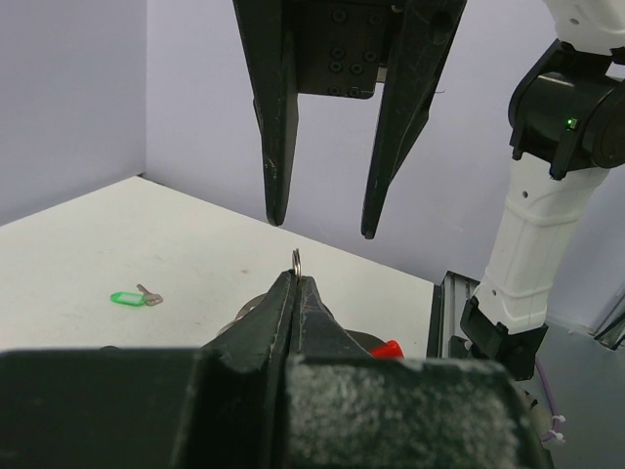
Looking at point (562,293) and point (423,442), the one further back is point (562,293).
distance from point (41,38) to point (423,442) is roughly 0.786m
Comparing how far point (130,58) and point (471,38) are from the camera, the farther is point (130,58).
